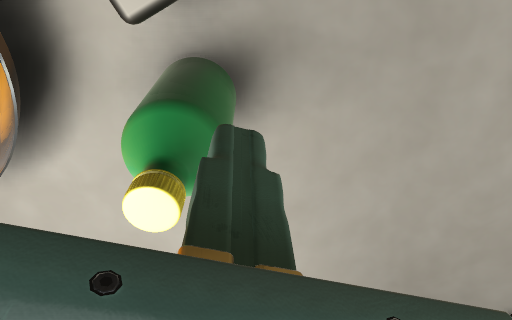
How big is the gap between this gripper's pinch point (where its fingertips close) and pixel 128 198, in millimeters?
58

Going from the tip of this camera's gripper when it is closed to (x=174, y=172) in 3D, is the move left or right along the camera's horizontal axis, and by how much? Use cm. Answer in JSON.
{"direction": "left", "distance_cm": 3.3}

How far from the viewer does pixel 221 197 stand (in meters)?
0.10

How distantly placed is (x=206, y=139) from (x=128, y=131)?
0.04m

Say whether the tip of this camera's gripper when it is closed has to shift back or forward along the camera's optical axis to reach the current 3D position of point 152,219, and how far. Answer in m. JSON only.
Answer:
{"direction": "forward", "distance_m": 0.023}

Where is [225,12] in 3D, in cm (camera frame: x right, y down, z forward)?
(-2.3, -11.3, 27.8)

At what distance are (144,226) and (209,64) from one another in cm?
15.0

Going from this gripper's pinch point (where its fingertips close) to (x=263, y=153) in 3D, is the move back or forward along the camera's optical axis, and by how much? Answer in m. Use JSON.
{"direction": "back", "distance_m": 0.019}

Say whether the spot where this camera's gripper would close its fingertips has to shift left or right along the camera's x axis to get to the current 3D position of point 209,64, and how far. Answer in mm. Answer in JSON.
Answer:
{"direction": "left", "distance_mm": 27}

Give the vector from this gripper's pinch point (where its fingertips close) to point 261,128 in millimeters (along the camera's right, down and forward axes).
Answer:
(14, -23, 174)

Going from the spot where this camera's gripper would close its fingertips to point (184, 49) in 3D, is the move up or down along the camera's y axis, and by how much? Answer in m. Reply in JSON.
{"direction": "up", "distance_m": 0.084}

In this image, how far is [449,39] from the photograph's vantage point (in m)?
0.29

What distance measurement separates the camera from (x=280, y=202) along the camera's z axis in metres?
0.11

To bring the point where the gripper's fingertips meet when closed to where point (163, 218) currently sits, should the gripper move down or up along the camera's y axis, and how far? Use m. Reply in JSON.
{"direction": "down", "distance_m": 0.033}

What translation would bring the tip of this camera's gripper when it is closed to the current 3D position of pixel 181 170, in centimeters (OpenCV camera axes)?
(-3.1, 1.1, 4.1)

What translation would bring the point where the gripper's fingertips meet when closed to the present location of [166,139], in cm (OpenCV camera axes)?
(-3.9, -0.6, 4.3)

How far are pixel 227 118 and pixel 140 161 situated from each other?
2.62 inches

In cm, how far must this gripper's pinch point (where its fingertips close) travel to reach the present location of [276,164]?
19.6

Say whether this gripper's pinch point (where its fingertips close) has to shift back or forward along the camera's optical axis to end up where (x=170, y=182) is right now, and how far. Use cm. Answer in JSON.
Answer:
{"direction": "forward", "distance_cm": 2.2}

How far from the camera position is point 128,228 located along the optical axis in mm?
386
